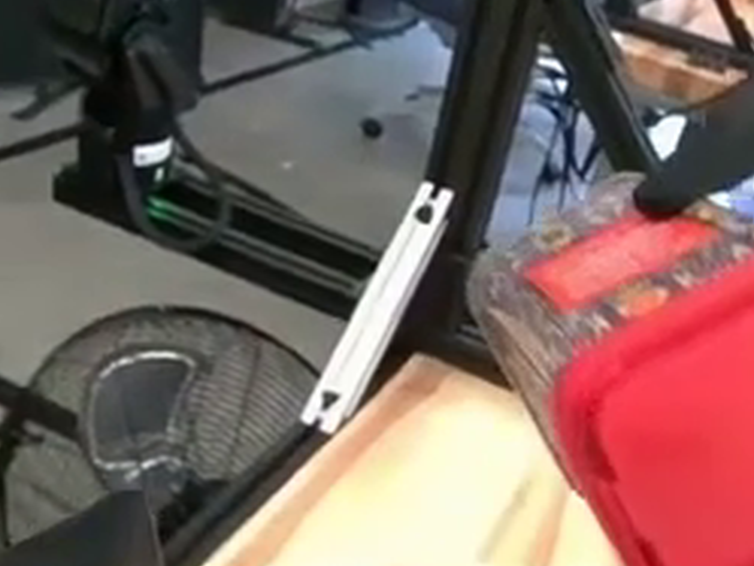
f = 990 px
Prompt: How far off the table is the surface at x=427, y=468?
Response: About 0.0 cm

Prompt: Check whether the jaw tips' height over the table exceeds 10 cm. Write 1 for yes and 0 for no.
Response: 1

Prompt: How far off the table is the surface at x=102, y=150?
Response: About 4.1 cm

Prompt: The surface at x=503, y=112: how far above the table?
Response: About 15.2 cm

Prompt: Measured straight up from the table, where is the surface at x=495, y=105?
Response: About 15.6 cm

